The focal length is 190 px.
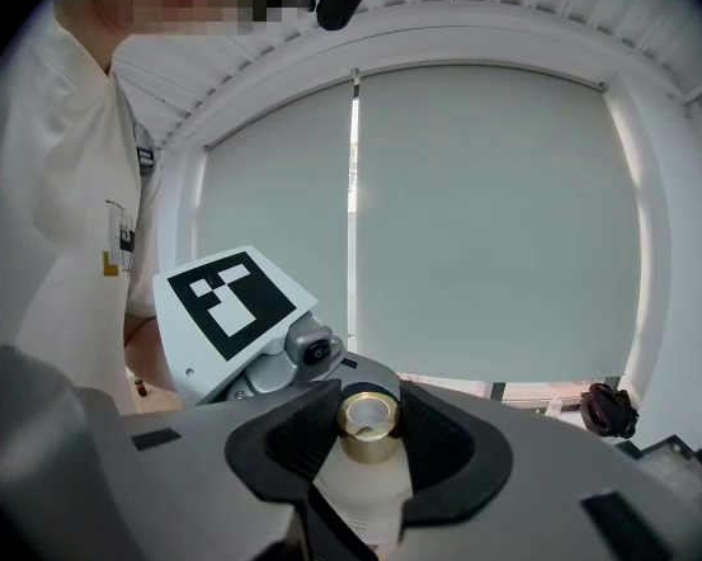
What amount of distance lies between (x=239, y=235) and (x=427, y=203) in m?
1.448

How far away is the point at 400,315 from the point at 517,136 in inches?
47.63

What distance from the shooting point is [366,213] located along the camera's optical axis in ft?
3.438

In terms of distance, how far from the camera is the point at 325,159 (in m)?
1.137

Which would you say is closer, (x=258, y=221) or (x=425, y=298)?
(x=425, y=298)

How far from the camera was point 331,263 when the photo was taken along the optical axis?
1.148 meters

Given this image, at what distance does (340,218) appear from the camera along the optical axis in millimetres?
1111

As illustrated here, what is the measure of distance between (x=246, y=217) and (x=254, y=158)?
1.732ft

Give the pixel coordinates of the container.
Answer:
(364, 505)

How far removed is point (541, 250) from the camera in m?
0.685

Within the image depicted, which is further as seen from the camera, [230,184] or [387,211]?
[230,184]

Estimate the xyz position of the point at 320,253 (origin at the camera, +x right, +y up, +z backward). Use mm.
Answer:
(-189, 169, -1176)

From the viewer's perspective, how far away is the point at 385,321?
103.5cm

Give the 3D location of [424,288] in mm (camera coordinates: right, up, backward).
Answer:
(379, -42, -941)

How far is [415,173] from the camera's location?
0.924 m

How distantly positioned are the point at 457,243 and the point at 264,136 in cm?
171.7

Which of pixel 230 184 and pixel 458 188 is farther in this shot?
pixel 230 184

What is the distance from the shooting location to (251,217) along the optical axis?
1.418m
